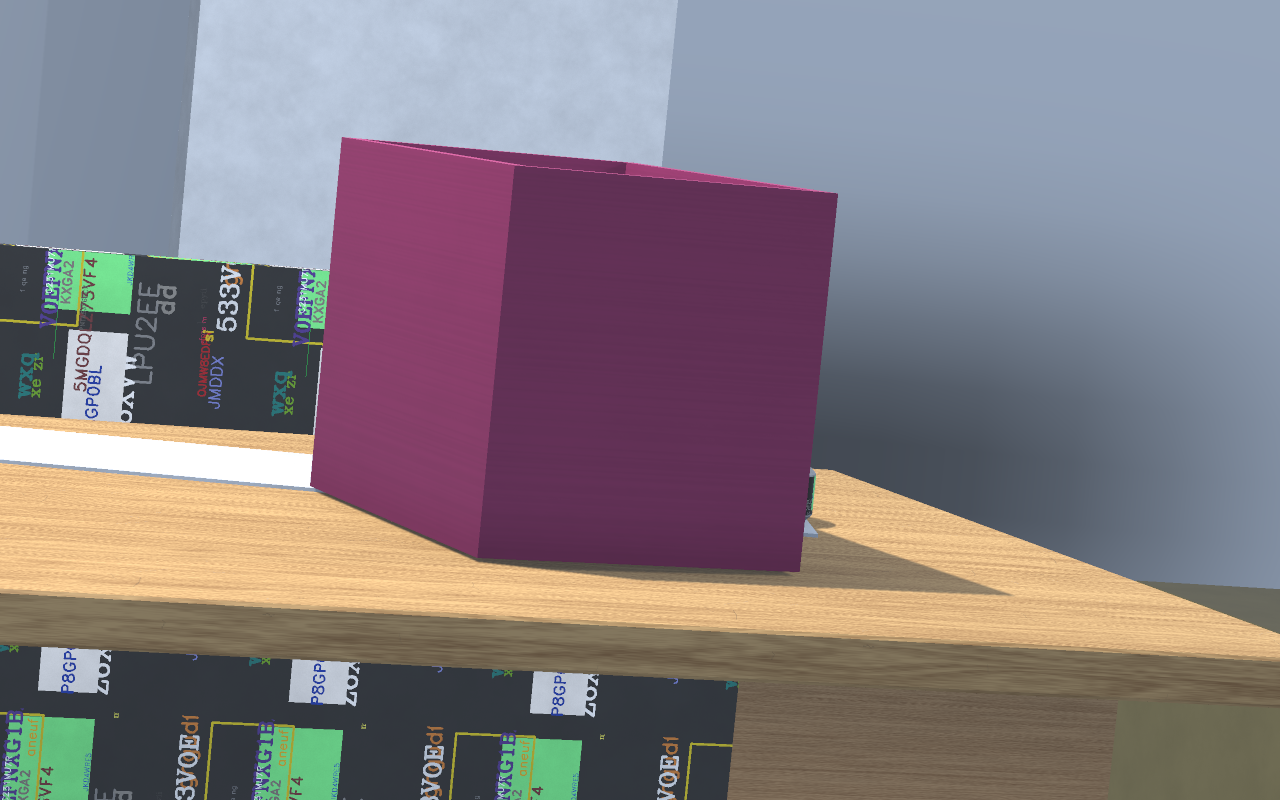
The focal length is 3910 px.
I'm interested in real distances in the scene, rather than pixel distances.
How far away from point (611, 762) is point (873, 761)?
2.571 meters

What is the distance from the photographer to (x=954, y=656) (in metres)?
2.056

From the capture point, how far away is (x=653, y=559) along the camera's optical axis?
2226 millimetres

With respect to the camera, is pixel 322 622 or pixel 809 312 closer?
pixel 322 622

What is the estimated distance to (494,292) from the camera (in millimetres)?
2183

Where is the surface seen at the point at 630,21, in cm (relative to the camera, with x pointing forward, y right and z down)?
(590.5, -1.4, -57.1)

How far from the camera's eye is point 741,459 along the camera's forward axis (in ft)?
7.351

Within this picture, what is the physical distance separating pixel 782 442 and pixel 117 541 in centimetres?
39.1

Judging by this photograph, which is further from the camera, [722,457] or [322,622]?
[722,457]

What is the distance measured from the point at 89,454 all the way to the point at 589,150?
342.9 centimetres

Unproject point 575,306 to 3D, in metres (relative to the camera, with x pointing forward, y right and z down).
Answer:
(2.190, -0.036, -0.052)

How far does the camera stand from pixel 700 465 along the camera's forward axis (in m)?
2.231

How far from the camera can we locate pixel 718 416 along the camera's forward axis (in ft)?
7.323

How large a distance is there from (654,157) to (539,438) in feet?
12.367

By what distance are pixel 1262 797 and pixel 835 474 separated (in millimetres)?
915

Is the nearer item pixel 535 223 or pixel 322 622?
pixel 322 622

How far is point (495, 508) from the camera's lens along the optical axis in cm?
218.5

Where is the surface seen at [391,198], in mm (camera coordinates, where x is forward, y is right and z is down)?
(2349, -149, -121)

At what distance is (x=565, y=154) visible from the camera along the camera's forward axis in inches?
232.18

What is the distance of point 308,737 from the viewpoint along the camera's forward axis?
3.029 m

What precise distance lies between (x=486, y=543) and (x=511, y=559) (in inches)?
0.71
